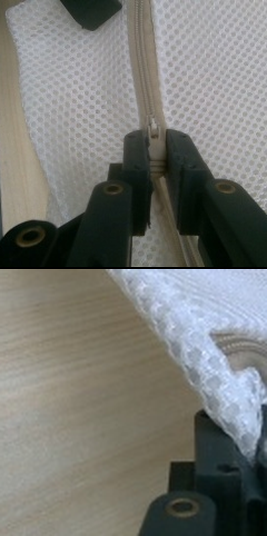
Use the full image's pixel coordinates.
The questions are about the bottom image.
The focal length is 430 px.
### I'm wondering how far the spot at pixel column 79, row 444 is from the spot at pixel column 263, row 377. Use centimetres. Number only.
6.1

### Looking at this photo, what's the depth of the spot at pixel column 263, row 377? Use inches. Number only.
4.9

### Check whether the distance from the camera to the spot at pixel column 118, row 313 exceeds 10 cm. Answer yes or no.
Yes

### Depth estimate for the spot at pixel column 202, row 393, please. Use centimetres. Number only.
9.6

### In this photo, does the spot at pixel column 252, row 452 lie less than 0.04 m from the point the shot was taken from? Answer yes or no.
No

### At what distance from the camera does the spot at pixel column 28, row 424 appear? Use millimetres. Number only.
136

